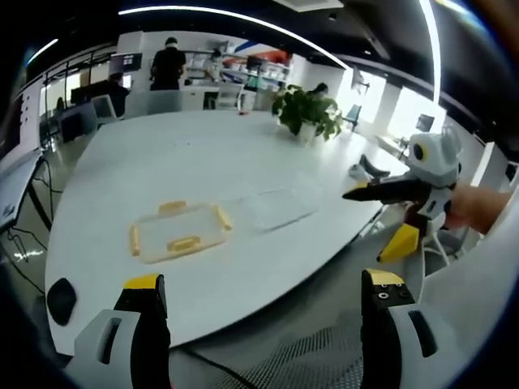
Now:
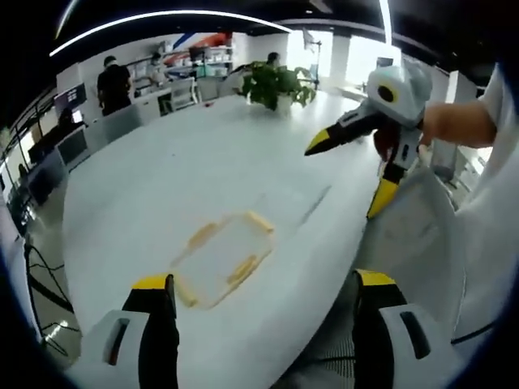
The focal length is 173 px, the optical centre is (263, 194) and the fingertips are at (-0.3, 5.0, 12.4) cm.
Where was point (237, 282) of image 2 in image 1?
[176, 253]
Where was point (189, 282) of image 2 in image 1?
[141, 237]
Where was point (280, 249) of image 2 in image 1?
[231, 245]
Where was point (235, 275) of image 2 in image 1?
[174, 245]
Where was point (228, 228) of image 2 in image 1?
[195, 213]
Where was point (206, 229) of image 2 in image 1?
[177, 204]
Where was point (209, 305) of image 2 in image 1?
[147, 261]
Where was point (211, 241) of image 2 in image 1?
[176, 217]
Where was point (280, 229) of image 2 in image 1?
[241, 231]
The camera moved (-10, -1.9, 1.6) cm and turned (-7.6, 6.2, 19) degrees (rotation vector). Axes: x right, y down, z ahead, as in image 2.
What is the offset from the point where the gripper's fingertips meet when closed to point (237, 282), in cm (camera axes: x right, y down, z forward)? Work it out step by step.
In image 1: (176, 253)
Lens distortion: too large to triangulate
Depth: about 23.7 cm
Right of the camera: about -4.1 cm
Down from the camera: about 13.3 cm
Offset = (right, down, depth) - fingertips = (-4.1, 13.3, 23.7) - (-0.3, 5.0, 12.4) = (-3.8, 8.3, 11.3) cm
Between the fingers? no
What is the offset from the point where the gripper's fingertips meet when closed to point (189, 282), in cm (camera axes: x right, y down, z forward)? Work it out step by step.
In image 1: (141, 237)
Lens distortion: too large to triangulate
Depth: about 23.4 cm
Right of the camera: about -12.1 cm
Down from the camera: about 14.2 cm
Offset = (right, down, depth) - fingertips = (-12.1, 14.2, 23.4) - (-0.3, 5.0, 12.4) = (-11.8, 9.2, 11.0) cm
Between the fingers? no
